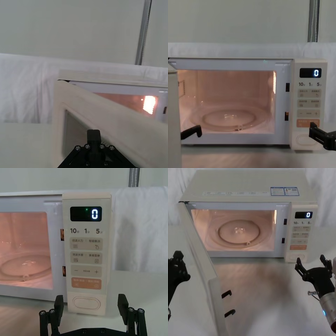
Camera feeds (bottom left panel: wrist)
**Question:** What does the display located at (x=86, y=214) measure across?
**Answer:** Close to 2.3cm.

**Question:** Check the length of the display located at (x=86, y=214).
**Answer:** around 5.2cm

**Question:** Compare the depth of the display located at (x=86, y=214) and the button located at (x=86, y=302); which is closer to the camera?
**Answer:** That's the display.

